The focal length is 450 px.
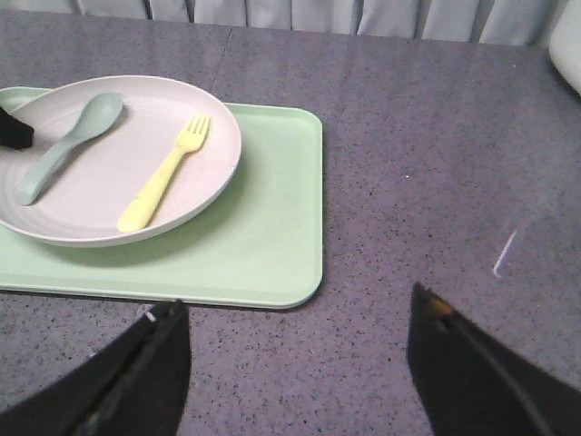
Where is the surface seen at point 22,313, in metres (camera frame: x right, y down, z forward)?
(-0.193, 0.077, 0.328)

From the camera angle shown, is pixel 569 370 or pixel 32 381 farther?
pixel 569 370

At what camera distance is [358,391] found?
0.30m

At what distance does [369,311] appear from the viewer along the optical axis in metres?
0.34

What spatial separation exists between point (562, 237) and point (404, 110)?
22.7 cm

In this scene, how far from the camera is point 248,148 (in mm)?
472

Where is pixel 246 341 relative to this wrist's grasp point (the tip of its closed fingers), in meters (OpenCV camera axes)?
(-0.032, 0.064, 0.204)

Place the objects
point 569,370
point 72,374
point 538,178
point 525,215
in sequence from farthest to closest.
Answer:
1. point 538,178
2. point 525,215
3. point 569,370
4. point 72,374

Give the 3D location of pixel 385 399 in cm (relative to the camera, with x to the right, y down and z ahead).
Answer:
(6.4, 12.6, 29.6)

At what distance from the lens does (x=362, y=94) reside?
566 millimetres

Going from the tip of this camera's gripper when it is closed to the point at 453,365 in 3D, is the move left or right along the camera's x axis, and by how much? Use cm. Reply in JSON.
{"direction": "right", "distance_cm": 2.9}

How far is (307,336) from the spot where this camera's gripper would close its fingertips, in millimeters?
218

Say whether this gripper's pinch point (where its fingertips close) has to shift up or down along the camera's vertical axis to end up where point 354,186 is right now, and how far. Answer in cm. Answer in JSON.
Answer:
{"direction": "up", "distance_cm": 5.2}

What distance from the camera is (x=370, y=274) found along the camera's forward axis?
0.37 m

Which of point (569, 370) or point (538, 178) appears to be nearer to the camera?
point (569, 370)

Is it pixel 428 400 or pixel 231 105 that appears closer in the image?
pixel 428 400

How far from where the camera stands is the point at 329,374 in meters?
0.31

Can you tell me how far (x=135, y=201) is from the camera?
401 millimetres

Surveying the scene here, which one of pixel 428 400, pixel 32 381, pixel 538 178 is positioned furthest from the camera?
pixel 538 178

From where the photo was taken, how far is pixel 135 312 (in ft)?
1.09

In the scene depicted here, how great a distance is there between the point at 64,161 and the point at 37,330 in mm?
181

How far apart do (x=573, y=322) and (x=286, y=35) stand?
526mm

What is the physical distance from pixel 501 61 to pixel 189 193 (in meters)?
0.50

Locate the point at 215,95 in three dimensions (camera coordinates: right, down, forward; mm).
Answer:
(-88, -136, 548)

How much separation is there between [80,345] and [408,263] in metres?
0.26

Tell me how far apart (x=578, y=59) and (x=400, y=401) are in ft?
1.58

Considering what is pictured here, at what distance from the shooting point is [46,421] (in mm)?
65
